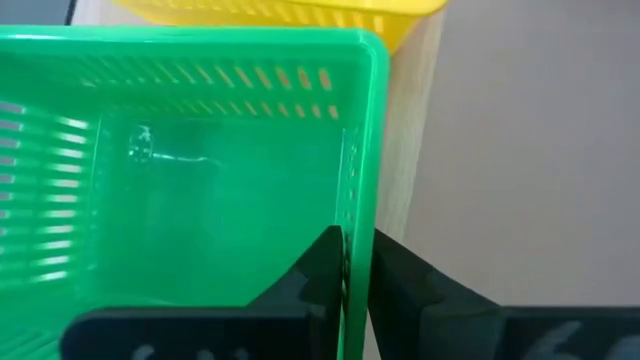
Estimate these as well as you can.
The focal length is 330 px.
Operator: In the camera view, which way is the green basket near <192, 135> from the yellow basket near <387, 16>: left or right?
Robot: left
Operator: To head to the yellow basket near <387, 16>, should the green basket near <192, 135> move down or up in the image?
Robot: up
